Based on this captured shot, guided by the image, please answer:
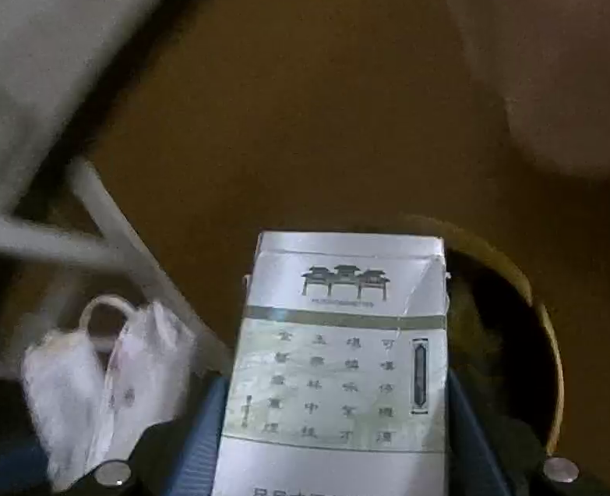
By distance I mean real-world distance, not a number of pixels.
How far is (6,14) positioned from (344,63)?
20.74 inches

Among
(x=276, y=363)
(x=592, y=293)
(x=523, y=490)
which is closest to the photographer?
(x=523, y=490)

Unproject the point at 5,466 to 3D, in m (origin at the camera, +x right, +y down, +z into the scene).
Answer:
(-0.090, 0.063, 0.111)

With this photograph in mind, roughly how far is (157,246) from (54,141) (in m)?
0.307

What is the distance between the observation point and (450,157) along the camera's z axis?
0.537 meters

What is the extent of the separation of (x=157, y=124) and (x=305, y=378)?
71.1 cm

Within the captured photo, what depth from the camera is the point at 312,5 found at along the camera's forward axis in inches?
26.26

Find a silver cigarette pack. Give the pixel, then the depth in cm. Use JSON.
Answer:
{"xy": [334, 416], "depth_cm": 12.1}

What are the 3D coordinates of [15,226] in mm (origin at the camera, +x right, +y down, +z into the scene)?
(-355, -30, 509)

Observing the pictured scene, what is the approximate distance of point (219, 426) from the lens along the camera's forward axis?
118 millimetres

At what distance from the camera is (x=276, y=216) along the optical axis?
62.6 centimetres

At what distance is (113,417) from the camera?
0.134 meters

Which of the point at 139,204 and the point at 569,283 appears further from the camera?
the point at 139,204

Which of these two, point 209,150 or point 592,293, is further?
point 209,150

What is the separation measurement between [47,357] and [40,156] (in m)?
0.764

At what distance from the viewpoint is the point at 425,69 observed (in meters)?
0.569

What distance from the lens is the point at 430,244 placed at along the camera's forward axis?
15.0 centimetres

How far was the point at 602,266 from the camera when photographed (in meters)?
0.429
